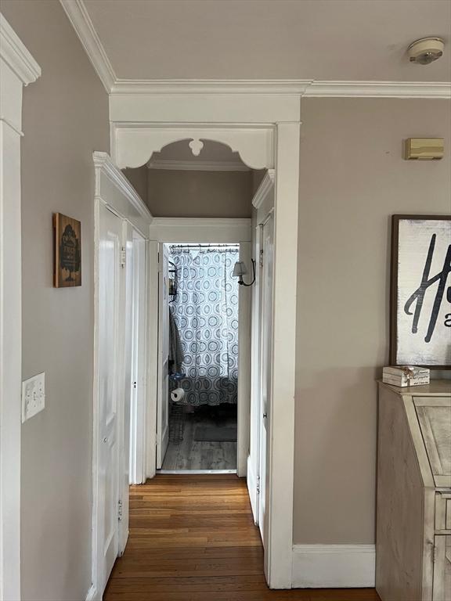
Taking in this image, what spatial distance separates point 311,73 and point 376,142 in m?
0.49

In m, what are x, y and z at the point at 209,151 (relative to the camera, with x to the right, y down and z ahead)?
(-0.13, -1.17, 3.58)

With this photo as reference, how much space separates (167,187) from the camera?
391 cm

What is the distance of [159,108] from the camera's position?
2342mm

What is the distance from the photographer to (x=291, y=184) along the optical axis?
7.72 ft

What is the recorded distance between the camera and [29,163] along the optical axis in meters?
1.31

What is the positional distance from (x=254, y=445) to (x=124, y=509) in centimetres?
103

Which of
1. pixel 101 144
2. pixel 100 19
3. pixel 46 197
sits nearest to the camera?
pixel 46 197

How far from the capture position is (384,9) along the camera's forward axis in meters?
1.69

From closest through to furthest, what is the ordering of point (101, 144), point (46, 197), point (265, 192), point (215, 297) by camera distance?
point (46, 197), point (101, 144), point (265, 192), point (215, 297)

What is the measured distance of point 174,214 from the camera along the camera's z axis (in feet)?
12.8

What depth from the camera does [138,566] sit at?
8.54 ft

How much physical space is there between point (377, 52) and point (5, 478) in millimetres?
2140

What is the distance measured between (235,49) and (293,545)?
2.44 m

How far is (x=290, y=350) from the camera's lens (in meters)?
2.38

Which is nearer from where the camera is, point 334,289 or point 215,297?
point 334,289

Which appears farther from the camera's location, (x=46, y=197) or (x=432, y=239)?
(x=432, y=239)

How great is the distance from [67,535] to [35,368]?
2.53 feet

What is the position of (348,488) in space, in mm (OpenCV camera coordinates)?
(649, 997, 2424)

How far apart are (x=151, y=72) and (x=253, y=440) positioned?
252 centimetres

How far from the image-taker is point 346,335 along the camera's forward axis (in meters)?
2.41

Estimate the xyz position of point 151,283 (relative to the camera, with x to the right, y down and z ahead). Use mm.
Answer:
(-618, -141, 3822)

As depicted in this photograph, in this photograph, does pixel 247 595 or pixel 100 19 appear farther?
pixel 247 595
